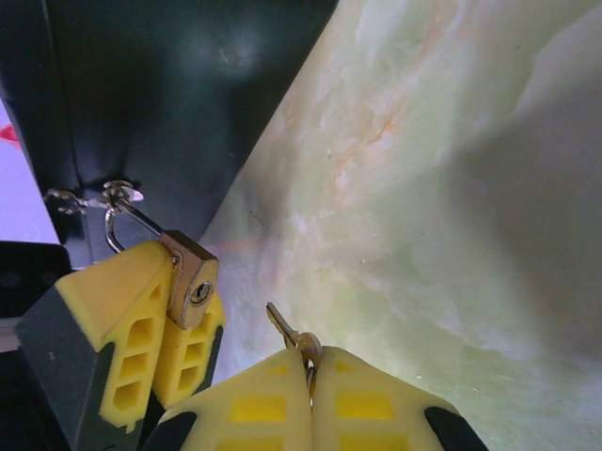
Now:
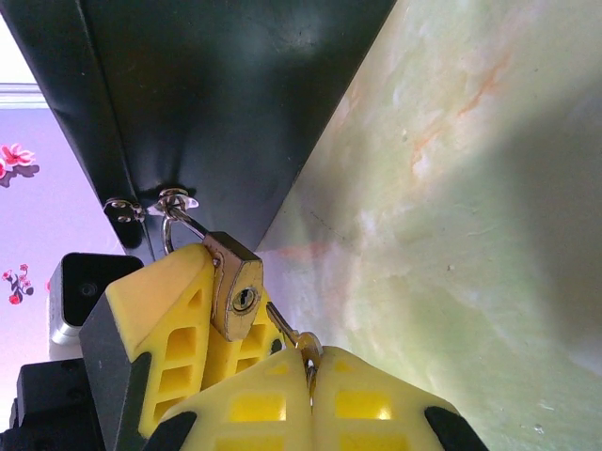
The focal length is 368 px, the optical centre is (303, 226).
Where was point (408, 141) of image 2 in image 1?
[332, 159]
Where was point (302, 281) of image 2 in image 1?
[241, 274]
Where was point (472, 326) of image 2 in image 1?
[377, 306]
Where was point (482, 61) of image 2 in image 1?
[384, 106]
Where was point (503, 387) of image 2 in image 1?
[397, 350]
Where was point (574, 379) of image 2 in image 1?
[438, 338]
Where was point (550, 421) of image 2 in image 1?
[425, 370]
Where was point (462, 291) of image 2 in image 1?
[370, 279]
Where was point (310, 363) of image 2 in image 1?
on the gripper
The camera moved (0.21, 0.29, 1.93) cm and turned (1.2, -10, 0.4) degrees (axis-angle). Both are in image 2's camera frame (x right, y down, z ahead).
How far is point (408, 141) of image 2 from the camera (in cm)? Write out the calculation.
In image 1: (332, 159)
Lens distortion: small
With the camera's turn undone = (332, 159) rotated by (-1.2, 10, -0.4) degrees = (398, 165)
Disparity in y = 165 - 141 = 24 px
Pixels from centre = 165 - 226 = -61 px
Depth = (focal length * move down - pixels from centre * move ahead) / disparity = (368 * 0.29 - (-61) * 1.93) / 24 = (106.72 - (-117.73)) / 24 = 224.45 / 24 = 9.4 cm
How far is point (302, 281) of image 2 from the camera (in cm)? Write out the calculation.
In image 1: (241, 274)
Lens distortion: small
With the camera's turn undone = (241, 274) rotated by (-1.2, 10, -0.4) degrees = (306, 281)
Disparity in x = 306 - 302 = 4 px, too small to triangulate
Estimated depth: about 18.6 cm
